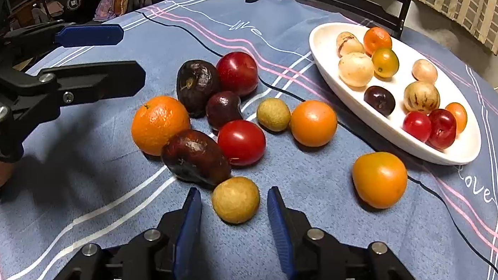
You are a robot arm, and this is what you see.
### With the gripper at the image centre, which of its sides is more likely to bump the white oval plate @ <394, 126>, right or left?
Right.

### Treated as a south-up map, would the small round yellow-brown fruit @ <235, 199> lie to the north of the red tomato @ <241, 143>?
Yes.

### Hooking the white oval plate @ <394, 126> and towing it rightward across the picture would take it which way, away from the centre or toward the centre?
Away from the centre.

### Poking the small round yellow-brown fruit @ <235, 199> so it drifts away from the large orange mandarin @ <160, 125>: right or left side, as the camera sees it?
Left.

